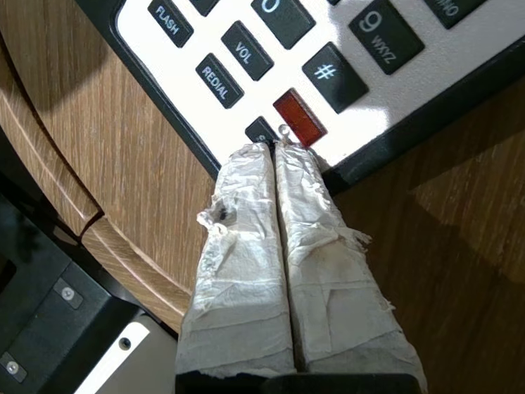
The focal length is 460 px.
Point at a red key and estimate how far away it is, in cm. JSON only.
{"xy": [299, 118], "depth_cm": 11.8}
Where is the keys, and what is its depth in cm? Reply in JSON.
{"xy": [285, 14], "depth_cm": 10.9}
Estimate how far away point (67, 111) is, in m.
0.20
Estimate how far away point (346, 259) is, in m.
0.09
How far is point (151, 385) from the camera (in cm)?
35.0
